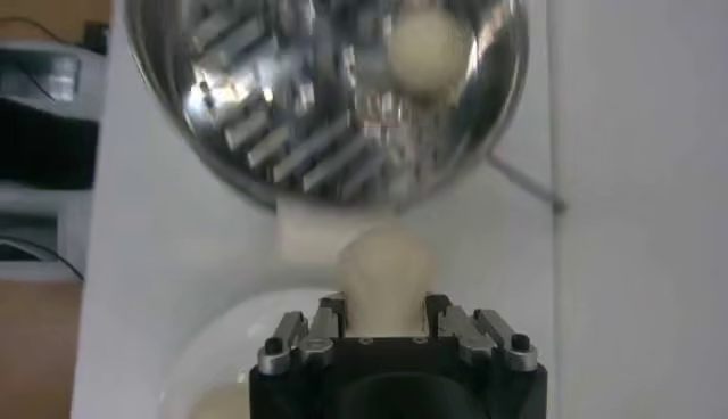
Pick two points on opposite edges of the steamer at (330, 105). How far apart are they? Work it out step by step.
Physical span ~ 25.1 cm
Edges: (164, 105), (515, 105)
Span in the image = 515 - 164 = 351 px
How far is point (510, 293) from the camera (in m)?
0.50
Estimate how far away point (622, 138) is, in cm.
54.8
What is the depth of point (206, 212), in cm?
44.4
